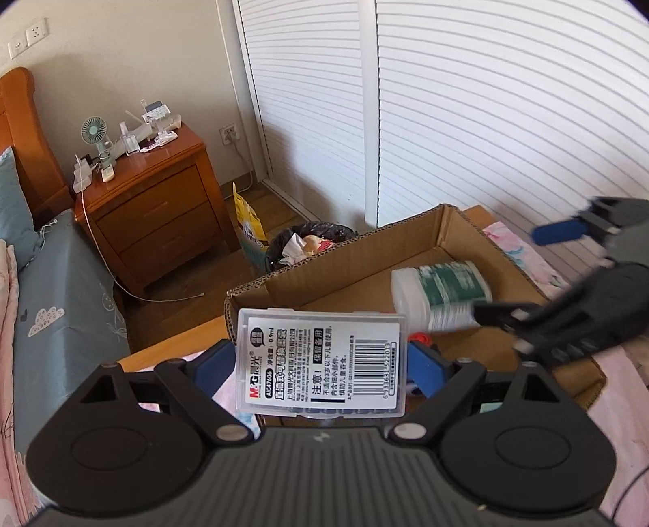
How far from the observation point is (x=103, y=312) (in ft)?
2.182

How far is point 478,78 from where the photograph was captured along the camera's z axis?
362 millimetres

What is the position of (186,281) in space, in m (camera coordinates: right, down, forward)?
(-0.516, 0.037, 1.085)

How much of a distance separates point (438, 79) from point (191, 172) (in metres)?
0.751

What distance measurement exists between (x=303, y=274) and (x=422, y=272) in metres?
0.110

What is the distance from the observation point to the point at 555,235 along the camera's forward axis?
194 mm

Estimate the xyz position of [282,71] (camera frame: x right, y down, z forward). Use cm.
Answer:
(-13.1, -67.2, 85.1)

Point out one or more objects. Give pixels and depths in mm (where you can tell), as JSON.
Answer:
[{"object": "clear plastic refill case", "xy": [322, 363]}, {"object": "black bin", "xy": [308, 241], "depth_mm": 832}, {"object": "open cardboard box", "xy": [324, 264], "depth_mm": 283}, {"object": "yellow bag", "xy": [249, 221], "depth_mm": 894}]

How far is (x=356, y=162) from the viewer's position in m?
0.806

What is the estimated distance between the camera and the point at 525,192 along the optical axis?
1.341 feet

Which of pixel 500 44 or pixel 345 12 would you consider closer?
pixel 500 44

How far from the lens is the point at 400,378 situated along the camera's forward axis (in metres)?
0.120

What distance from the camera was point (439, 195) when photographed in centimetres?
59.3

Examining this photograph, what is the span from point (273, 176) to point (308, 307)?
1235 mm

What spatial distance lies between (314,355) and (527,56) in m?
0.470

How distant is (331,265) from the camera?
290 millimetres

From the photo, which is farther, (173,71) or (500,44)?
(173,71)

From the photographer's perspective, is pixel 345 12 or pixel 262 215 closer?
pixel 345 12
